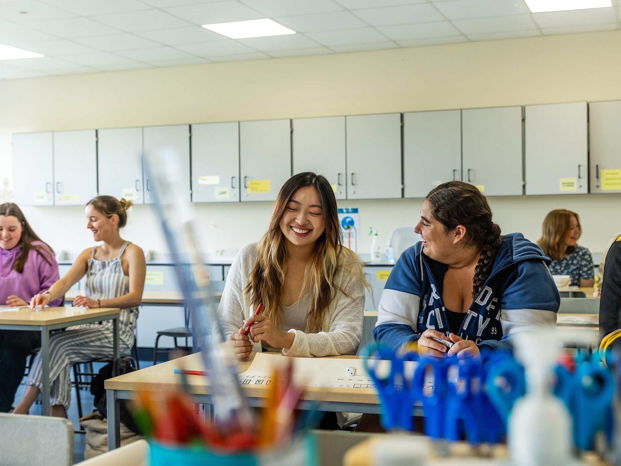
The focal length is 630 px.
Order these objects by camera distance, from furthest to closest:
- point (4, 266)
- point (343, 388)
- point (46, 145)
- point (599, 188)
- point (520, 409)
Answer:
point (46, 145) > point (599, 188) > point (4, 266) > point (343, 388) > point (520, 409)

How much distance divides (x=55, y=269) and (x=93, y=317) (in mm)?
882

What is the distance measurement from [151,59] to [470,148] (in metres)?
3.34

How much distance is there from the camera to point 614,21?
17.3ft

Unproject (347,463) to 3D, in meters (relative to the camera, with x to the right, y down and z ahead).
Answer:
(0.05, 0.29, 0.79)

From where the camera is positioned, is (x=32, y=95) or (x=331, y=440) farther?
(x=32, y=95)

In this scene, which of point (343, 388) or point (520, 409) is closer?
point (520, 409)

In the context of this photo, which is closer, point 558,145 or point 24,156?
point 558,145

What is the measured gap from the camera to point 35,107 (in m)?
7.29

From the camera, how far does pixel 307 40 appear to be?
581cm

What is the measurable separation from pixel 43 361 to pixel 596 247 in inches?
185

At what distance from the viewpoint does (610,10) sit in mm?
5002

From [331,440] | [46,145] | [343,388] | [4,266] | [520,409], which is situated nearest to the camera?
[520,409]

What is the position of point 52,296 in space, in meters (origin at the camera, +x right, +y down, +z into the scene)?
(-1.51, 0.37, 3.73)

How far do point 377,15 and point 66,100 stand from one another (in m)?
3.90

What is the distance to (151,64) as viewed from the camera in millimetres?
6709

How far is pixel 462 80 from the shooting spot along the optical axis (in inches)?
234

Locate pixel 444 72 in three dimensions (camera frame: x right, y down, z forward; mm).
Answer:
(1278, -1535, 5986)

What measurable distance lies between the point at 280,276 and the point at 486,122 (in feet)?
12.7

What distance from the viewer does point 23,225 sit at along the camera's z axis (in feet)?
13.3

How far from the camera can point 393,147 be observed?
5880 millimetres

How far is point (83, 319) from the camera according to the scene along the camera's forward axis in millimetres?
3342

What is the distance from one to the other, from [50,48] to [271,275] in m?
4.82
